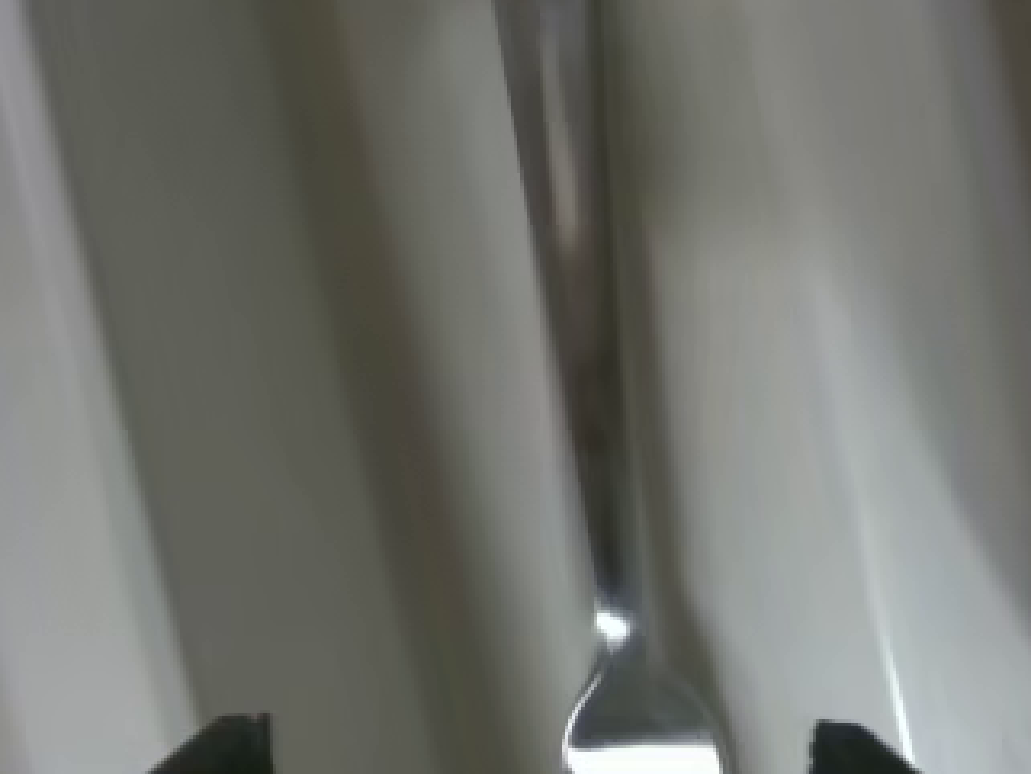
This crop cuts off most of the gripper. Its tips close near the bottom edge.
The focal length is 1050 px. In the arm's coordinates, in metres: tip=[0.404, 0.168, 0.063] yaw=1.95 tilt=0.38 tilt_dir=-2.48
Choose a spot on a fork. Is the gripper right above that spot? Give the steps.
Fork: pixel (643, 756)
Spot straight below the gripper: (578, 589)
Error right in the image ≈ 0.010 m
Error up in the image ≈ -0.024 m
Image right, in the arm's axes = (cos(yaw), sin(yaw)) = (cos(1.95), sin(1.95)) = (-0.370, 0.929)
Image up, in the arm's axes = (-sin(yaw), cos(yaw)) = (-0.929, -0.370)
Move = error right * image right + error up * image up = 0.010 * (-0.370, 0.929) + (-0.024) * (-0.929, -0.370) = (0.019, 0.018) m
Goal = tip + move = (0.404, 0.168) + (0.019, 0.018) = (0.423, 0.186) m
Distance to move = sqrt(0.019^2 + 0.018^2) = 0.026 m
Lined up (within 0.02 m)? 0.026 >= 0.02, so no
